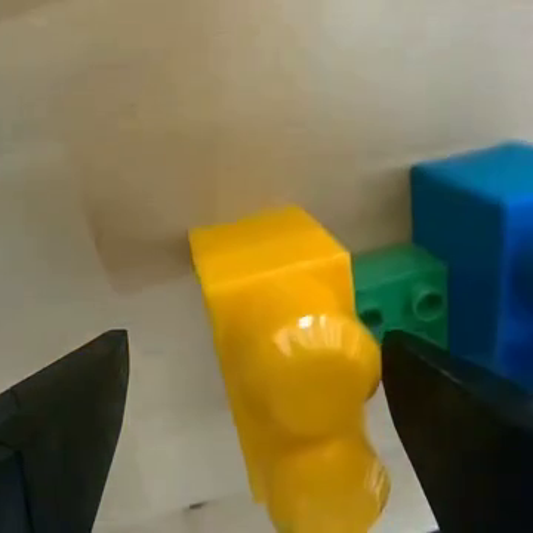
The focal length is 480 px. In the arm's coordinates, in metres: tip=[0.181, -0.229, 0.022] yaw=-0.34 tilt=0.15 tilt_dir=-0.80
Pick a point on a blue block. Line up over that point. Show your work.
Blue block: pixel (523, 253)
Spot straight below the gripper: (260, 354)
Gap right in the picture ≈ 0.055 m
Gap up in the picture ≈ 0.024 m
Picture right, in the arm's axes = (cos(yaw), sin(yaw)) = (cos(-0.34), sin(-0.34)) = (0.943, -0.333)
Picture up, in the arm's axes = (-sin(yaw), cos(yaw)) = (0.333, 0.943)
Move = gap right × picture right + gap up × picture up = 0.055 × (0.943, -0.333) + 0.024 × (0.333, 0.943) = (0.060, 0.004) m
Target = tip + move = (0.181, -0.229) + (0.060, 0.004) = (0.241, -0.225) m
Distance to move = √(0.060² + 0.004²) = 0.060 m
Lined up already (within 0.02 m)? 0.060 ≥ 0.02, so no
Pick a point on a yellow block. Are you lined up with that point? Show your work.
Yellow block: pixel (283, 369)
Spot straight below the gripper: (260, 354)
Gap right in the picture ≈ 0.000 m
Gap up in the picture ≈ 0.009 m (as if seen from straight overhead; perspective puts the point's pixel below the landing spot)
Picture right, in the arm's axes = (cos(yaw), sin(yaw)) = (cos(-0.34), sin(-0.34)) = (0.943, -0.333)
Picture up, in the arm's axes = (-sin(yaw), cos(yaw)) = (0.333, 0.943)
Move = gap right × picture right + gap up × picture up = 0.000 × (0.943, -0.333) + 0.009 × (0.333, 0.943) = (0.003, 0.008) m
Target = tip + move = (0.181, -0.229) + (0.003, 0.008) = (0.184, -0.221) m
Distance to move = √(0.003² + 0.008²) = 0.009 m
Lined up (within 0.02 m)? 0.009 < 0.02, so yes
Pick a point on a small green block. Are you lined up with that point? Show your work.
Small green block: pixel (400, 293)
Spot straight below the gripper: (260, 354)
Gap right in the picture ≈ 0.039 m
Gap up in the picture ≈ 0.006 m
Picture right, in the arm's axes = (cos(yaw), sin(yaw)) = (cos(-0.34), sin(-0.34)) = (0.943, -0.333)
Picture up, in the arm's axes = (-sin(yaw), cos(yaw)) = (0.333, 0.943)
Move = gap right × picture right + gap up × picture up = 0.039 × (0.943, -0.333) + 0.006 × (0.333, 0.943) = (0.039, -0.007) m
Target = tip + move = (0.181, -0.229) + (0.039, -0.007) = (0.220, -0.236) m
Distance to move = √(0.039² + (-0.007)²) = 0.040 m
Lined up (within 0.02 m)? 0.040 ≥ 0.02, so no
